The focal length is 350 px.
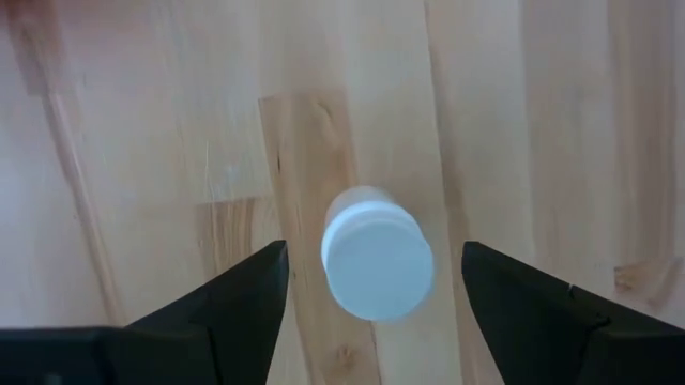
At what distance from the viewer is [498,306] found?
0.086 metres

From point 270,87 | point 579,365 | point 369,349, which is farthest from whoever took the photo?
point 369,349

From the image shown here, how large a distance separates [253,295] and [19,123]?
179mm

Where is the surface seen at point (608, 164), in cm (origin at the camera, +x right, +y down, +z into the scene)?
(14.0, -1.7, 18.3)

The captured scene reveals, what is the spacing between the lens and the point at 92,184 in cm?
17.5

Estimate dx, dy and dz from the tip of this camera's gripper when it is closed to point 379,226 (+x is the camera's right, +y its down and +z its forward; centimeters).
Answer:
(0.1, -0.9, 0.5)

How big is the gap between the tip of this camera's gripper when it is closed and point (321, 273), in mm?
84

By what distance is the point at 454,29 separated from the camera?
17.0cm

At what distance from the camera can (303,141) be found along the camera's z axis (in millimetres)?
176

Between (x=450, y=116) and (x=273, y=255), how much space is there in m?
0.124

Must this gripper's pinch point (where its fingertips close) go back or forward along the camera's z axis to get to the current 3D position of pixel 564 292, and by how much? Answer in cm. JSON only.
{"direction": "back", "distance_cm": 3.8}

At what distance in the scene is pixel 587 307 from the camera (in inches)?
2.56

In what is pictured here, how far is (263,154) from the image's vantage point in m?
0.176

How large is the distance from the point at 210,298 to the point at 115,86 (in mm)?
152

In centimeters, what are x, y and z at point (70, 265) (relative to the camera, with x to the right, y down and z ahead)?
(-14.5, 3.7, 18.1)

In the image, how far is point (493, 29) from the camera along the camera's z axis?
171 mm

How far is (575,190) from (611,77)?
0.060 meters

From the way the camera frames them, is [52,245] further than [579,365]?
Yes

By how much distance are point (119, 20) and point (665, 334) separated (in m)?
0.218

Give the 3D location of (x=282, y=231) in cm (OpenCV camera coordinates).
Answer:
(-3.3, 1.9, 18.2)

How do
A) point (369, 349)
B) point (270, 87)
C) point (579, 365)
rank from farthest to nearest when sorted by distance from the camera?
point (369, 349) → point (270, 87) → point (579, 365)

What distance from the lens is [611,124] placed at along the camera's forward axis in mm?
180

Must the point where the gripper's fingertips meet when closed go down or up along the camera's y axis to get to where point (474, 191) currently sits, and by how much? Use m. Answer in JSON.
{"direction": "up", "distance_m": 0.021}

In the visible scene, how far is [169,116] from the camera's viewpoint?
171 millimetres

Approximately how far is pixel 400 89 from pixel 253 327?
13.7cm

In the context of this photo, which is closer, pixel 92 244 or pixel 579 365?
pixel 579 365
